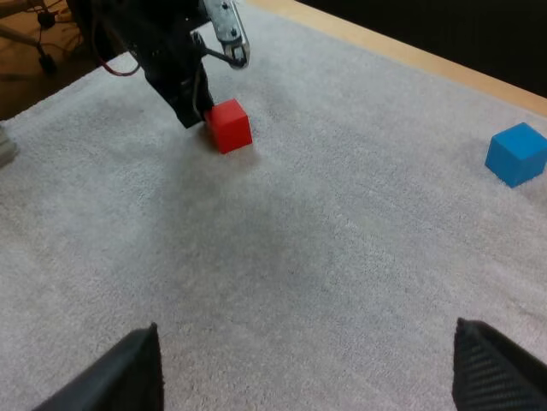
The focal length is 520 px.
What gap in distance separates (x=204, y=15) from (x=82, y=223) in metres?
0.25

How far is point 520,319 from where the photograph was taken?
435 mm

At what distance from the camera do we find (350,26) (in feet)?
2.42

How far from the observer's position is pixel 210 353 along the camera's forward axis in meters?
0.45

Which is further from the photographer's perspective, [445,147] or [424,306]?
[445,147]

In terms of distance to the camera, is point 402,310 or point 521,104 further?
point 521,104

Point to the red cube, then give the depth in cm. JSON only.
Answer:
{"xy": [229, 125], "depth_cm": 57.4}

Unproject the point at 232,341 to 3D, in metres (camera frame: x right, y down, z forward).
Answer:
(-0.041, 0.111, 0.455)

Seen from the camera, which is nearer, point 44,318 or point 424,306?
point 424,306

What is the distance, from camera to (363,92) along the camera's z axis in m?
0.64

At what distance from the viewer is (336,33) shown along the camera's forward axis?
72.8cm

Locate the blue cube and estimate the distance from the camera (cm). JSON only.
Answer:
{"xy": [516, 155], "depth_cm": 49.4}

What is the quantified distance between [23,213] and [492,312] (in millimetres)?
489

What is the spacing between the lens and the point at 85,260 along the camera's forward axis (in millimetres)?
529

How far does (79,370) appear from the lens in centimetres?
45.4

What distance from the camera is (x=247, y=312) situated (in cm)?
47.1

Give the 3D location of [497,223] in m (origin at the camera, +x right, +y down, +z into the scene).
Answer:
(0.206, 0.009, 0.497)

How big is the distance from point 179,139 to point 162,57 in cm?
14.9

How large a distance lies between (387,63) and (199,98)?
258 mm
